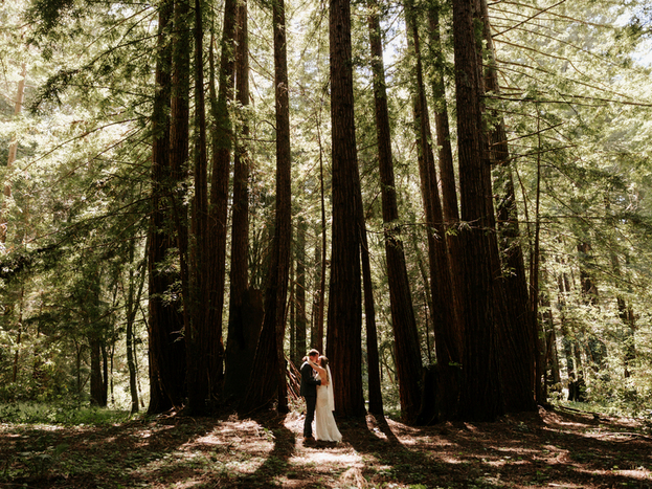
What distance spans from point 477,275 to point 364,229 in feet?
7.95

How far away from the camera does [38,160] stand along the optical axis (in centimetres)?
1026

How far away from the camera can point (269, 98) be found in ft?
41.6

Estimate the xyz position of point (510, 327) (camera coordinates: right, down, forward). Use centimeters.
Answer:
(440, 198, 1043)

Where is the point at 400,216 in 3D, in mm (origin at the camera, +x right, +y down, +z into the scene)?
(1975, -754, 11546)

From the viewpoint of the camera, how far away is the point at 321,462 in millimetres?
5922

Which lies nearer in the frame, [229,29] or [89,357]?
[229,29]

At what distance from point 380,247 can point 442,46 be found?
5412mm

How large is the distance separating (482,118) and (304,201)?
573 cm

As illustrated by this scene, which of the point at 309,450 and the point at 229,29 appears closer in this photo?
the point at 309,450

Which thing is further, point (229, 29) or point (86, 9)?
point (229, 29)

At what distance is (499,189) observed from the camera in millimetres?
11171

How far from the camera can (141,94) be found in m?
7.38

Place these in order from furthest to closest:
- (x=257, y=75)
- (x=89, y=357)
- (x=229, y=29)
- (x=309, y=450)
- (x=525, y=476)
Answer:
(x=89, y=357) > (x=257, y=75) > (x=229, y=29) > (x=309, y=450) > (x=525, y=476)

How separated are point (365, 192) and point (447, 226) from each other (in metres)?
3.49

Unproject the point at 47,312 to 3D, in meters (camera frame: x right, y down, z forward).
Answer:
(-9.15, 2.24, 13.88)

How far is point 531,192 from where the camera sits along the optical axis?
12985 mm

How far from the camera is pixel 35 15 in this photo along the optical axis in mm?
7059

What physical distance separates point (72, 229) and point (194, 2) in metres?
4.77

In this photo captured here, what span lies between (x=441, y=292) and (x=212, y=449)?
20.0 feet

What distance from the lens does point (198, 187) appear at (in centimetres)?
774

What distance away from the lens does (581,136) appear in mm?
13846

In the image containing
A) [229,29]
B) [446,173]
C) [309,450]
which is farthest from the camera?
[446,173]
